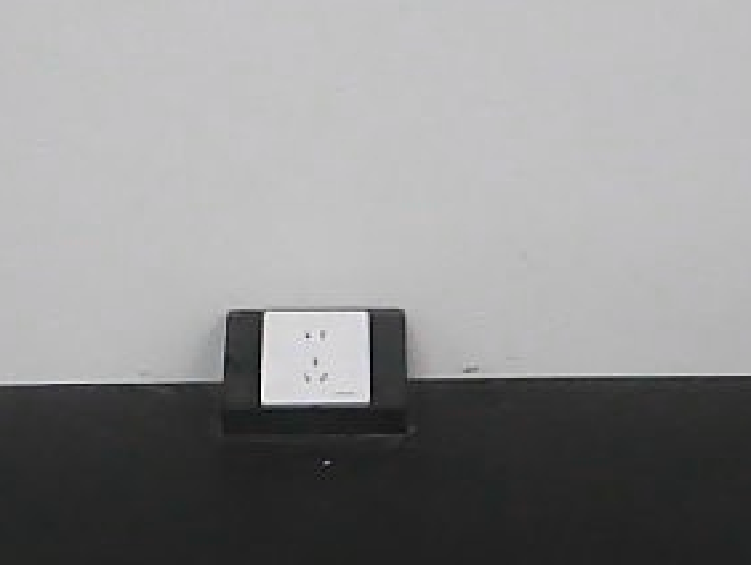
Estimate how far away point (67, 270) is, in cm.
105.8
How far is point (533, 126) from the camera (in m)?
1.021
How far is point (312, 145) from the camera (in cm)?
102.8
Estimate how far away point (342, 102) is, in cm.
101.4
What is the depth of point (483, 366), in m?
1.109
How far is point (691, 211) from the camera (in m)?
1.056
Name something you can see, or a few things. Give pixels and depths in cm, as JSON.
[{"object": "black socket housing box", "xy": [323, 371], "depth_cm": 103.6}]
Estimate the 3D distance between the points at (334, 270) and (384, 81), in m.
0.163
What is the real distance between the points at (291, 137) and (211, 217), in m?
0.092
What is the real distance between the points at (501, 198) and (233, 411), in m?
0.273
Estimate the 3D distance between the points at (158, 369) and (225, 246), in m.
0.123
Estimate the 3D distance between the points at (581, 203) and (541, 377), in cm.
15.6
